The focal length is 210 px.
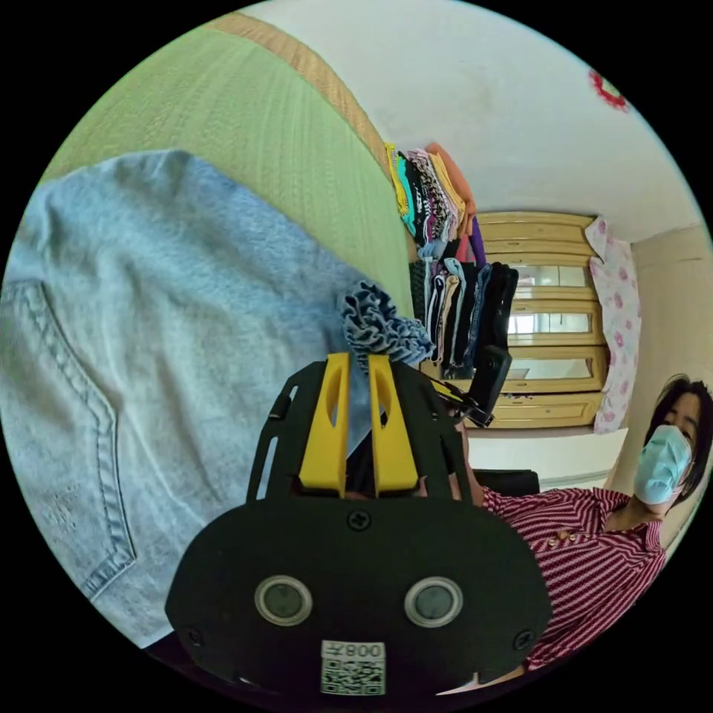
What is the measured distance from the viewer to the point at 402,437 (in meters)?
0.076

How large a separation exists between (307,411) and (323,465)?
0.084 feet

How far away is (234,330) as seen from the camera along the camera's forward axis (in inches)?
5.99

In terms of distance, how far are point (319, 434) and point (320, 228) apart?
296 millimetres

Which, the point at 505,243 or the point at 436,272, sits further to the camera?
the point at 505,243

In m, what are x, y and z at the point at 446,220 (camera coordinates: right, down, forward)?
(0.345, -0.562, 0.674)

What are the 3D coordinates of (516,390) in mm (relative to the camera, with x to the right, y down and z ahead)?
(1280, 223, 1415)

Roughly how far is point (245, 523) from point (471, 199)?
962 mm

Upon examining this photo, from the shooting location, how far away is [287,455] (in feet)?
0.223

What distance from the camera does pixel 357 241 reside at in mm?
364

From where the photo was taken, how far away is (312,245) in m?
0.231

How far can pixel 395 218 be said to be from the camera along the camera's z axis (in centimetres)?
63.8

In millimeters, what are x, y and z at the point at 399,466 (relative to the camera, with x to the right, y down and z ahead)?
(14, 36, 66)

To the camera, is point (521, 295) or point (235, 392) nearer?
point (235, 392)

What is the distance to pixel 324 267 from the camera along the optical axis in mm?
260

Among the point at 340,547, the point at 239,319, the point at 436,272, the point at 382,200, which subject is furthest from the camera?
the point at 436,272

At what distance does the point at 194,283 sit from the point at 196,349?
48 mm

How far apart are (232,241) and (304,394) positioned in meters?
0.147

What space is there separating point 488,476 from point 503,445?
0.881 m

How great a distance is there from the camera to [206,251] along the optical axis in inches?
4.57

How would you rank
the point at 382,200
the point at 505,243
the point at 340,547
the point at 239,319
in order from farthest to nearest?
the point at 505,243 > the point at 382,200 > the point at 239,319 > the point at 340,547

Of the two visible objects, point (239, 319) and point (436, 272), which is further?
point (436, 272)

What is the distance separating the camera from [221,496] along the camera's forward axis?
123mm
